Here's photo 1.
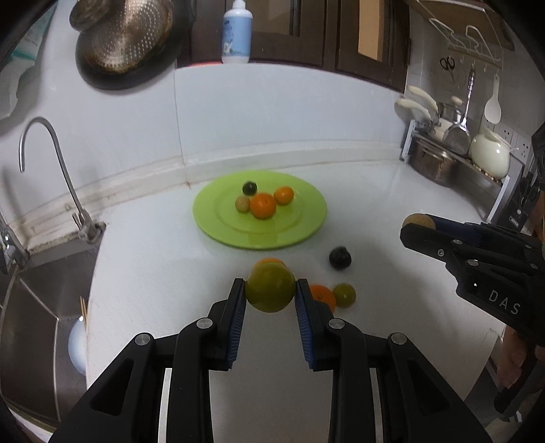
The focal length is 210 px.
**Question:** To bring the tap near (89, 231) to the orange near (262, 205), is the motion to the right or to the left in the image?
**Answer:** right

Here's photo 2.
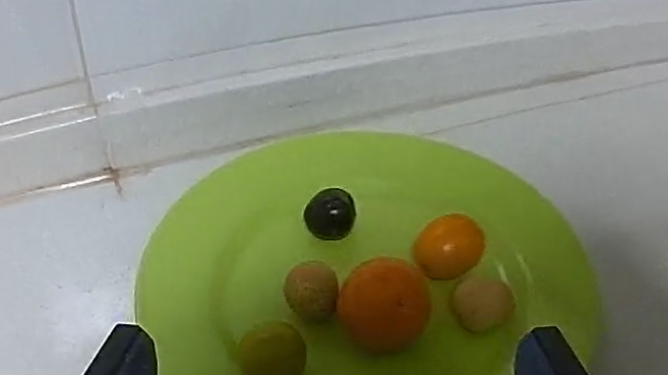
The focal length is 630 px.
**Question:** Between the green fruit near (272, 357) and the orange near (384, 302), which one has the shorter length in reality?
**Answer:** green fruit

